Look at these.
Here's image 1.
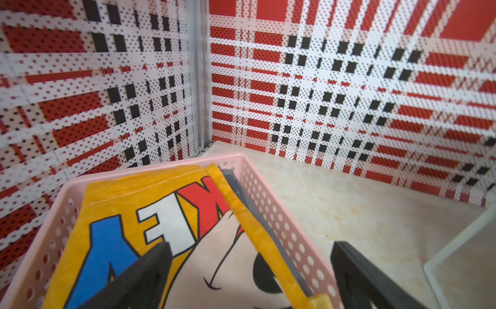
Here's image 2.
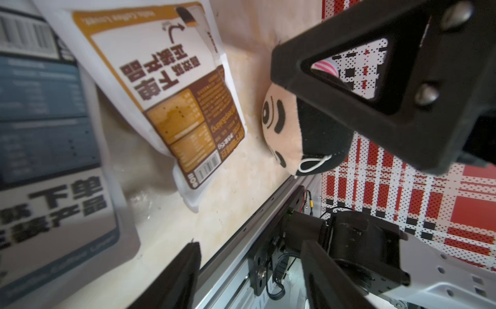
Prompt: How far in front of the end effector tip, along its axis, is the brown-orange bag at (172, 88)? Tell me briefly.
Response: Estimated 0.036 m.

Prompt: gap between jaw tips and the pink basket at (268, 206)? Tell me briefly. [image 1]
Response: Something like 0.167 m.

